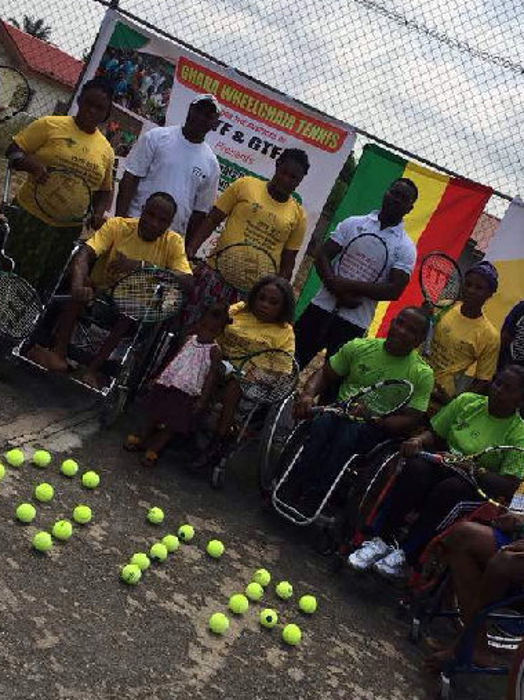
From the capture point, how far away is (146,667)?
338 cm

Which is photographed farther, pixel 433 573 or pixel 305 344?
pixel 305 344

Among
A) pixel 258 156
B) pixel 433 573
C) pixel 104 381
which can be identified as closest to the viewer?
pixel 433 573

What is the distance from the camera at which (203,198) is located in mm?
6342

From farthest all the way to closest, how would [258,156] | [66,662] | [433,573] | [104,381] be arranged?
[258,156] → [104,381] → [433,573] → [66,662]

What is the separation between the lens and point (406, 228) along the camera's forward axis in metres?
7.14

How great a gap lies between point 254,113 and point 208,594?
4276 millimetres

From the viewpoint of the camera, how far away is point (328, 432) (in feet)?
16.8

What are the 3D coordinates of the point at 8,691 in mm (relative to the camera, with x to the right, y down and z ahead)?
(-811, 1091, 2889)

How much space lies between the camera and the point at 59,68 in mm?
30348

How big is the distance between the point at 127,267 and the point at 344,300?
4.95 feet

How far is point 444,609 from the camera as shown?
4.71 metres

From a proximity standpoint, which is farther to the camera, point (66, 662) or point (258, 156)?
point (258, 156)

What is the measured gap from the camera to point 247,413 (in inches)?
216

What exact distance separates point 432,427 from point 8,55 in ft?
20.6

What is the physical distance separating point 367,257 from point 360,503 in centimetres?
193

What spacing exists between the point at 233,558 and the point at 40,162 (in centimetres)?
295

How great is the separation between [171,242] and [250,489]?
1674mm

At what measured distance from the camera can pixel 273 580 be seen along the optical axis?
4.66 m

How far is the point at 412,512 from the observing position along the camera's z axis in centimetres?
509

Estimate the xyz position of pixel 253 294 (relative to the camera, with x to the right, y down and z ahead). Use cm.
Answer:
(-5, -34, 550)

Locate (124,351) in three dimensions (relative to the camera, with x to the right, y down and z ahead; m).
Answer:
(-0.88, 0.01, 5.77)

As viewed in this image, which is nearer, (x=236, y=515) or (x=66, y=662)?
(x=66, y=662)
